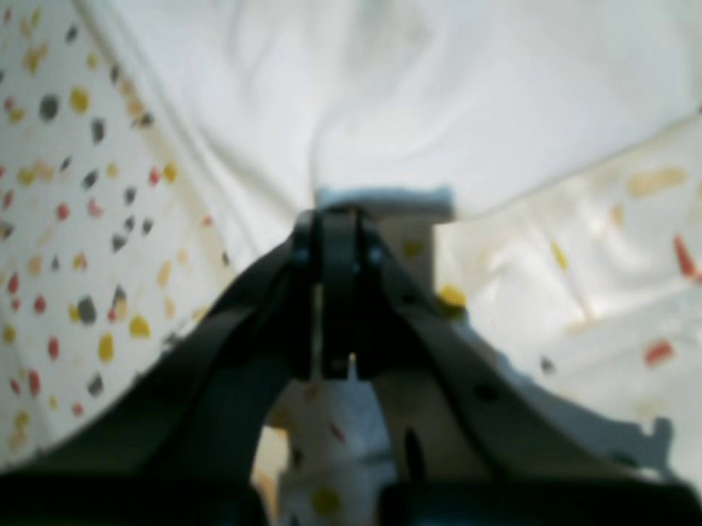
Work out how far the white cloth @ column 406, row 95 is from the camera's viewpoint. Give it in mm. A rough figure will do. Spell it out.
Answer: one hundred thirty millimetres
What is the distance between the camera and the spot at column 698, row 443 in mm? A rough figure will do. Spell it out.
Answer: one hundred two millimetres
Compare the depth of the spot at column 47, row 242 and the spot at column 515, row 347. Which is farther?
Answer: the spot at column 47, row 242
Estimate the camera's range to the spot at column 560, row 223. Give it in mm. A rough figure will do. Spell it out.
Answer: one hundred fourteen millimetres
Determine the distance from the spot at column 698, row 443 to the white cloth @ column 406, row 95. Give it in mm. A rough figure will do. Spell it out.
Answer: one hundred twenty-five millimetres
Give me the range from the camera to the spot at column 643, row 426. Give it in mm. A rough figure will do. Spell it out.
Answer: one hundred six millimetres
Need depth of the spot at column 125, row 309 from the camera. Give it in mm. A rough figure will do. Spell it out.
Answer: one hundred seventy-four millimetres
Along the viewing direction, how far away is the spot at column 482, row 297 in mm? A rough figure will do. Spell it out.
Answer: one hundred twenty-two millimetres
